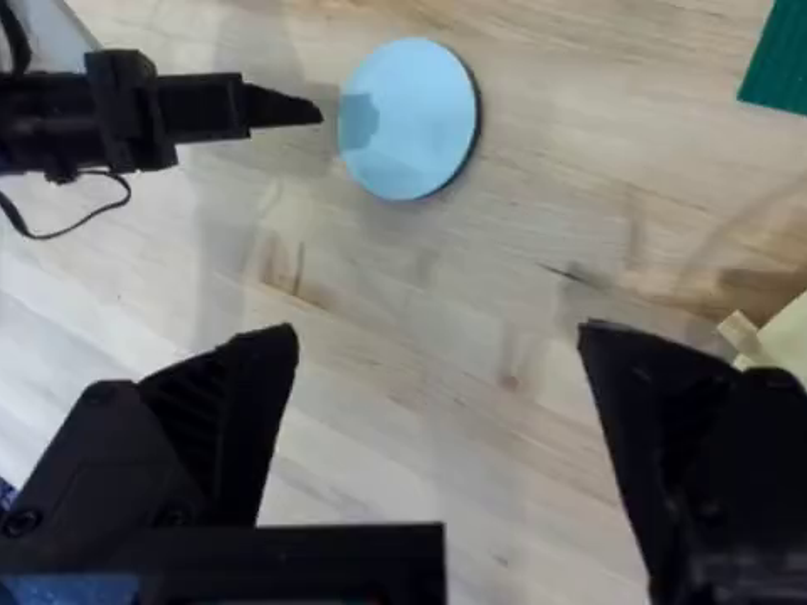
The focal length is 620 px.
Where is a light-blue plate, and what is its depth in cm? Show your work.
Position in the image: (411, 108)
Edge pixels: (408, 39), (408, 200)
Span in pixels = 200 − 39 = 161 px
Real span ≈ 11.4 cm
Distance from the camera = focal length × real span ÷ span in pixels = 620 × 11.4 ÷ 161 = 43.9 cm
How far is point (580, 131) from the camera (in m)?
0.393
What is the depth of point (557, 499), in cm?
41.7
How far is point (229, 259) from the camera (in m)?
0.544
